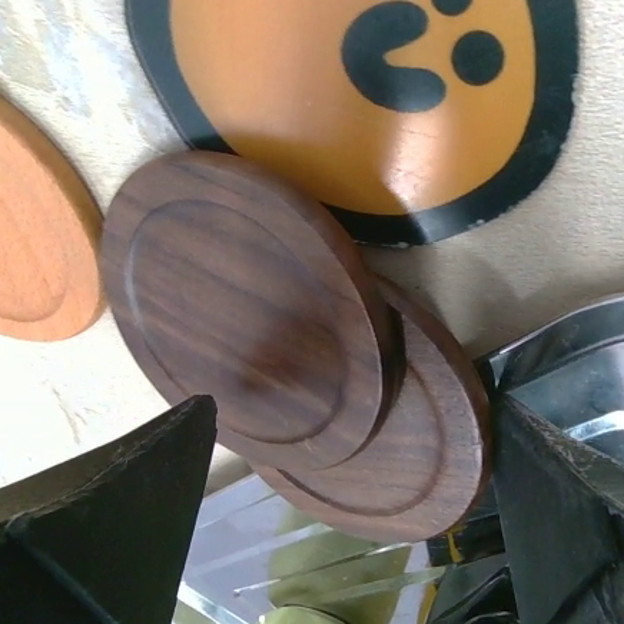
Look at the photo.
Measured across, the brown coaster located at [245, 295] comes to 83 mm.
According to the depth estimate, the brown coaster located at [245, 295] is 133 mm from the camera.
